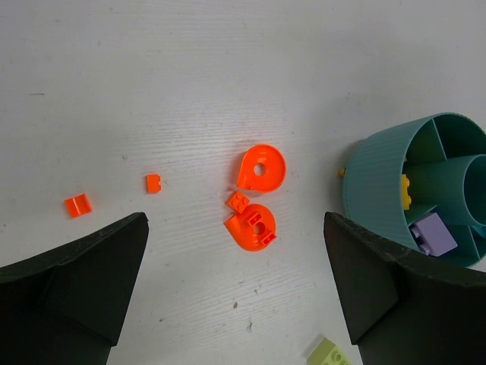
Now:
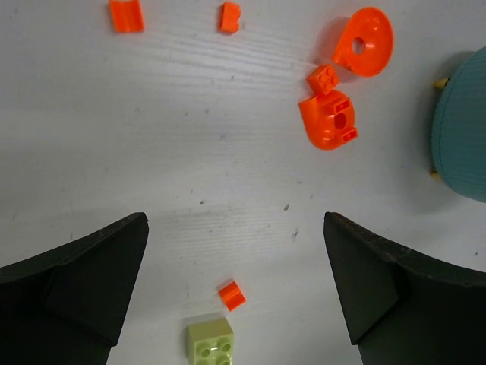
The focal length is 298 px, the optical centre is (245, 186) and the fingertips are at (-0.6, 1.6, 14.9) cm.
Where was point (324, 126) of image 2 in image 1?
[249, 234]
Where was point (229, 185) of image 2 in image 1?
[181, 300]
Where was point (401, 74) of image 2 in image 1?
[306, 175]
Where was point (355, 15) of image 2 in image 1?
[247, 153]
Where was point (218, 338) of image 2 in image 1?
out of view
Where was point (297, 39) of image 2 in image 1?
[210, 178]
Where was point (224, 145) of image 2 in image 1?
[169, 271]
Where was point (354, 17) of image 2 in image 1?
[246, 155]
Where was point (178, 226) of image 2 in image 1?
[145, 345]
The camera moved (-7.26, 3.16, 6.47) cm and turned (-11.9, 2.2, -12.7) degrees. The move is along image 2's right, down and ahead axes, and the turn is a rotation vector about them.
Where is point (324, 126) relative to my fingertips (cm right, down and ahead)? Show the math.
Same point in image 1: (249, 234)
Lens distortion: small
With the camera's turn undone = (249, 234) rotated by (11.9, -2.2, 12.7) degrees = (234, 171)
Shift in x = 234 − 324 = -90 px
Pixels from centre = 234 − 245 = -11 px
Depth = (focal length × move right − pixels from centre × move ahead) ÷ shift = (298 × (-7.26) − (-11) × 6.47) ÷ (-90) = (-2163.48 − (-71.17)) ÷ (-90) = -2092.31 ÷ (-90) = 23.2 cm
Right of the camera = (x − centre x) × depth ÷ focal length = (324 − 245) × 23.2 ÷ 298 = 6.2 cm
Down from the camera = (y − centre y) × depth ÷ focal length = (126 − 186) × 23.2 ÷ 298 = -4.7 cm
From the fingertips = (right, down, depth) − fingertips = (6.2, -4.7, 23.2) − (-0.6, 1.6, 14.9) = (6.8, -6.3, 8.3) cm
Between the fingers? no
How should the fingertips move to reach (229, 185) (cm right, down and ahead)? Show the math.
Same point in image 1: (181, 300)
Lens distortion: small
With the camera's turn undone = (181, 300) rotated by (11.9, -2.2, 12.7) degrees = (156, 218)
Shift in x = 156 − 229 = -73 px
Pixels from centre = 156 − 245 = -89 px
Depth = (focal length × move right − pixels from centre × move ahead) ÷ shift = (298 × (-7.26) − (-89) × 6.47) ÷ (-73) = (-2163.48 − (-575.83)) ÷ (-73) = -1587.65 ÷ (-73) = 21.7 cm
Right of the camera = (x − centre x) × depth ÷ focal length = (229 − 245) × 21.7 ÷ 298 = -1.2 cm
Down from the camera = (y − centre y) × depth ÷ focal length = (185 − 186) × 21.7 ÷ 298 = -0.1 cm
From the fingertips = (right, down, depth) − fingertips = (-1.2, -0.1, 21.7) − (-0.6, 1.6, 14.9) = (-0.6, -1.7, 6.8) cm
Between the fingers? no
